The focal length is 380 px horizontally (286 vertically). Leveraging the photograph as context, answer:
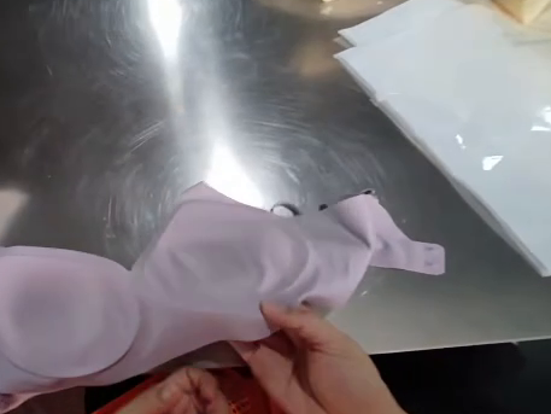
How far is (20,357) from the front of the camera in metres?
0.266

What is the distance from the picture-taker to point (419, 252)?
41.4cm

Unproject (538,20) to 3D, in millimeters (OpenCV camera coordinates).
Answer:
(244, -253, 548)

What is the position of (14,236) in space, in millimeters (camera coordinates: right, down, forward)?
(-300, 48, 382)

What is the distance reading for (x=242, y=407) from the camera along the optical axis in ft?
1.133

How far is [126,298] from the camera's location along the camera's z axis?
0.916ft

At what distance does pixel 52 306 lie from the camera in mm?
275

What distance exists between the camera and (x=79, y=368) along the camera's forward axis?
0.875 feet

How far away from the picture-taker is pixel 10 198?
381 mm

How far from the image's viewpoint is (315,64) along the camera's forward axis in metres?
0.752

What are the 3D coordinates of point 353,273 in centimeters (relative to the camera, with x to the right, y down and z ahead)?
(5.2, 6.7, 33.3)

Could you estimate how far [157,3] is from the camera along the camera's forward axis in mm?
3684
